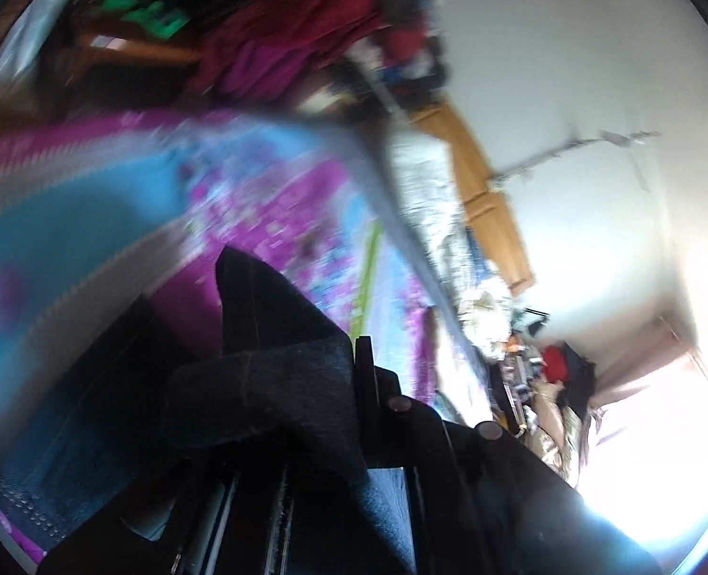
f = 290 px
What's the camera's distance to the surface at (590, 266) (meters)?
Around 1.64 m.
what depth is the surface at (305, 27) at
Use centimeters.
Somewhere near 56 cm.
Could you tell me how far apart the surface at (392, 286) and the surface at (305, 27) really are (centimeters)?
Around 75 cm.
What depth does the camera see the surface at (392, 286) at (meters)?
The depth is 0.68 m.
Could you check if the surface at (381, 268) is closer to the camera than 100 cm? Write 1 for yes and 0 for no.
1
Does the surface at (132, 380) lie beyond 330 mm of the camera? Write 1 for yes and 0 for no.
0
